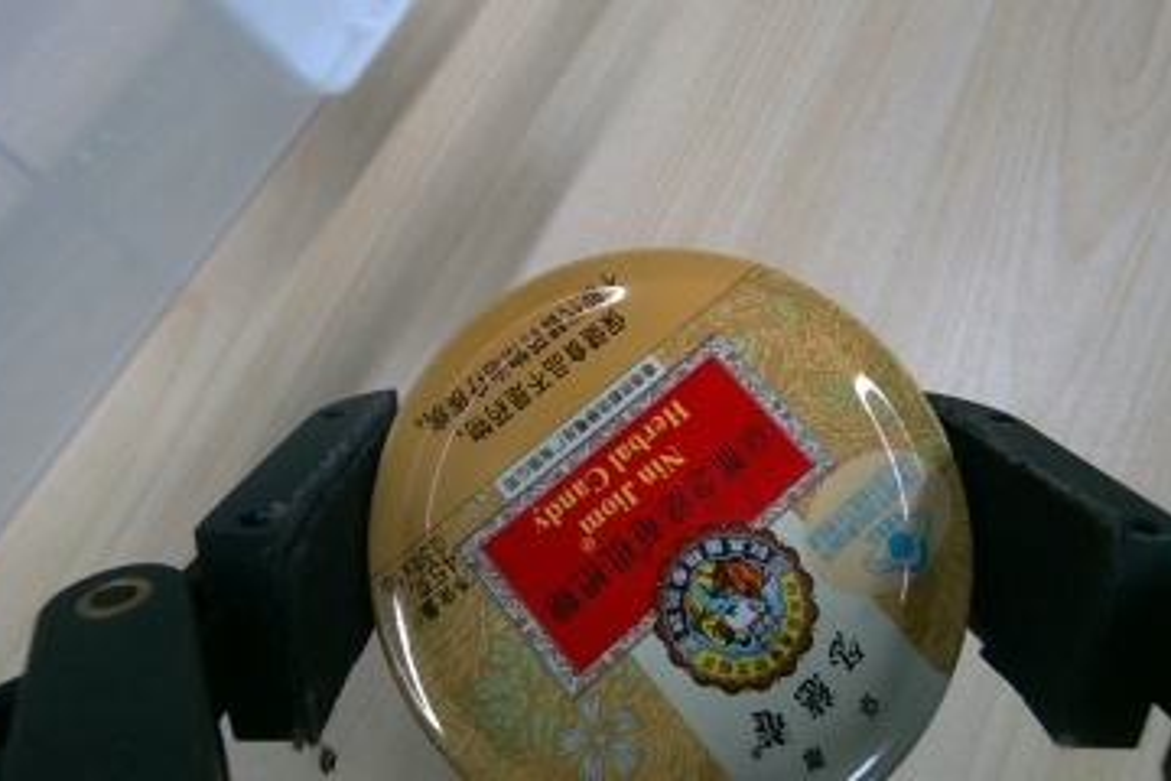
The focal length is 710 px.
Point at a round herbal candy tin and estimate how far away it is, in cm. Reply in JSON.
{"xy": [671, 528], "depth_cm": 7.5}
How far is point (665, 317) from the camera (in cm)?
8.0
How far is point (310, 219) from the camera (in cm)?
15.5
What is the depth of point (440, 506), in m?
0.077
